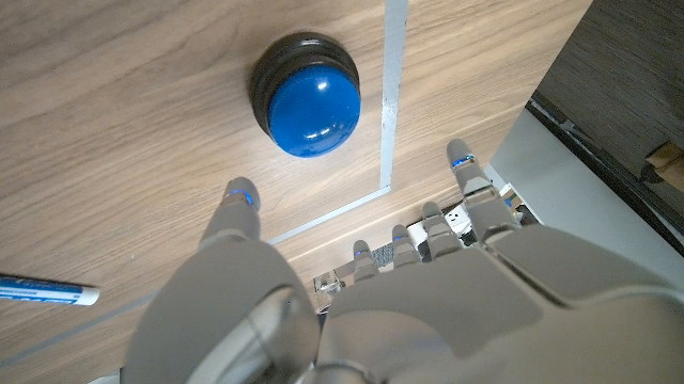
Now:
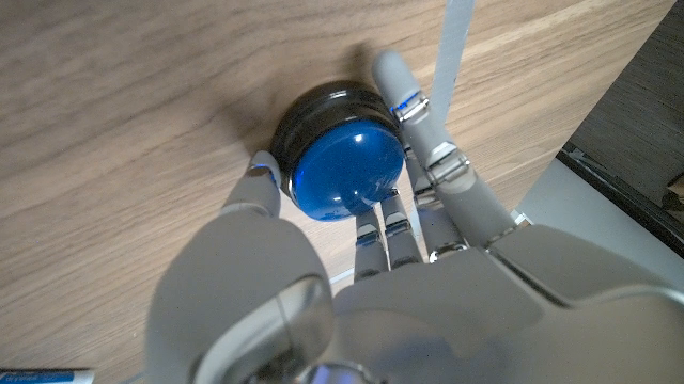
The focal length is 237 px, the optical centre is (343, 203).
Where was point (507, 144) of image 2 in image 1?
[468, 95]
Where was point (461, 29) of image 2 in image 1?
out of view
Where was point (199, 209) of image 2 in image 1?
[180, 134]
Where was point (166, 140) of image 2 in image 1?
[145, 61]
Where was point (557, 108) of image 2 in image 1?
[514, 60]
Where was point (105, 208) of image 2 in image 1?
[97, 124]
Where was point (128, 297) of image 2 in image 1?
[124, 216]
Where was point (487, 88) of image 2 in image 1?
[440, 33]
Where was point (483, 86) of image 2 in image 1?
[435, 32]
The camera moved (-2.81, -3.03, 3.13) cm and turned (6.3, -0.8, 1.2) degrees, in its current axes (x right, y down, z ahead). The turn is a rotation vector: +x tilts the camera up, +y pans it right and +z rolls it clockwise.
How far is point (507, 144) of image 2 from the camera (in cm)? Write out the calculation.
Same point in image 1: (468, 95)
Lens distortion: small, but non-square pixels can throw off triangulation
Estimated depth ≈ 25.4 cm
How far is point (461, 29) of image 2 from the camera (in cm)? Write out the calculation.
Same point in image 1: out of view, so can't triangulate
Estimated depth ≈ 13.9 cm
